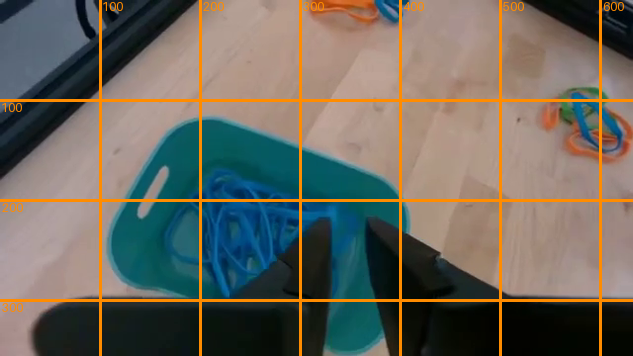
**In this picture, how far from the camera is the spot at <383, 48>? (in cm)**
It's roughly 32.7 centimetres from the lens.

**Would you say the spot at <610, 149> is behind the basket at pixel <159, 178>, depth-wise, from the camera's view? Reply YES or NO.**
YES

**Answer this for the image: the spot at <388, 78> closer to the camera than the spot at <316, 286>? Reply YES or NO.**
NO

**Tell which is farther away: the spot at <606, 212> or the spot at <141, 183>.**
It would be the spot at <606, 212>.

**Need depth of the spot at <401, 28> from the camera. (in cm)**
The depth is 34.4 centimetres.

